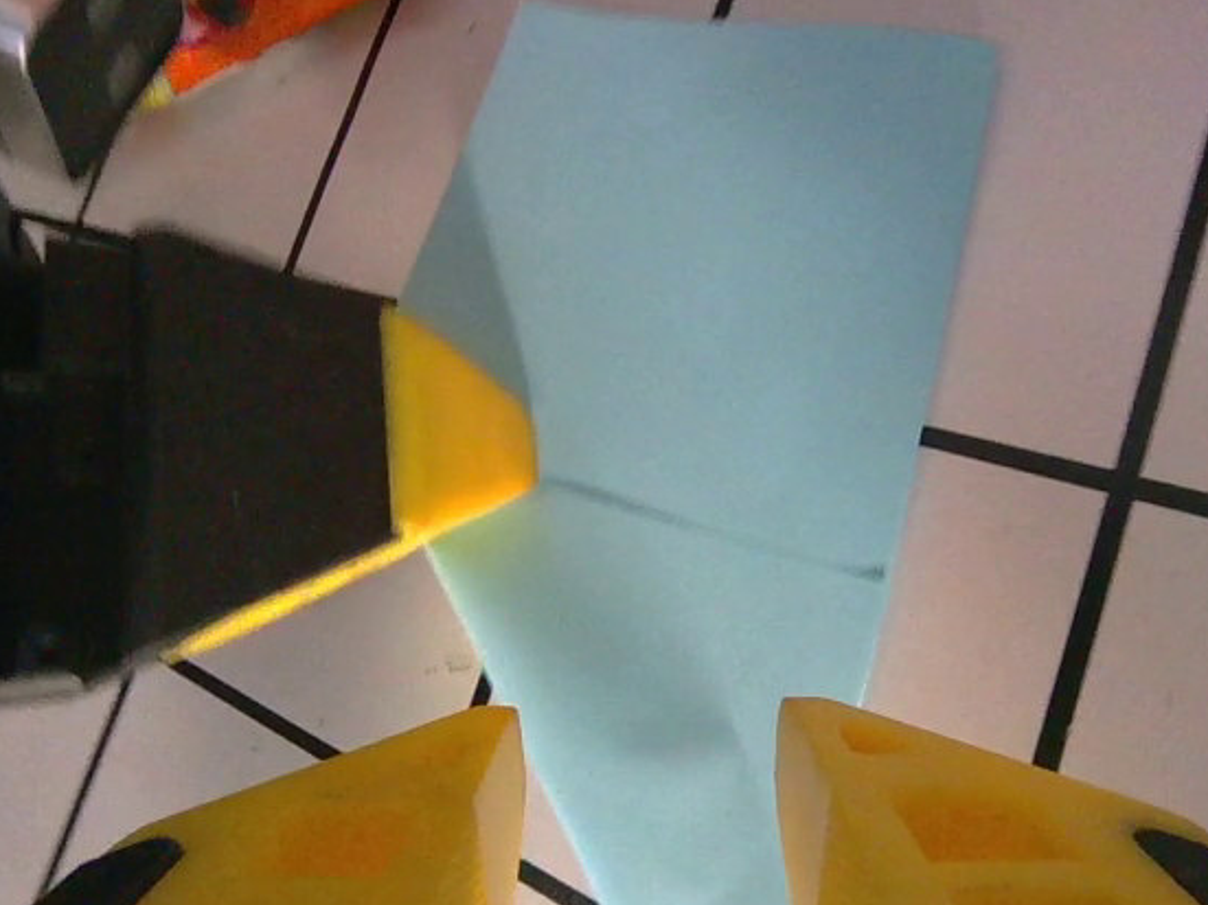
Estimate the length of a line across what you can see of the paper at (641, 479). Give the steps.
Physical size ≈ 17.1 cm
Edge pixels: (570, 835), (732, 25)
Apparent size = √((732 - 570)² + (835 - 25)²) = 826 px
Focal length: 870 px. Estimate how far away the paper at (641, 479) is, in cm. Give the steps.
Distance = focal length · physical size / apparent size = 870 · 17.1 / 826 = 18.0 cm
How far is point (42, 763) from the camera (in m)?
0.223
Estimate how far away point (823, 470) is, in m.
0.159
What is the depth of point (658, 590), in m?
0.166
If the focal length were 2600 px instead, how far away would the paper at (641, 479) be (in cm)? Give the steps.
Distance = focal length · physical size / apparent size = 2600 · 17.1 / 826 = 53.8 cm
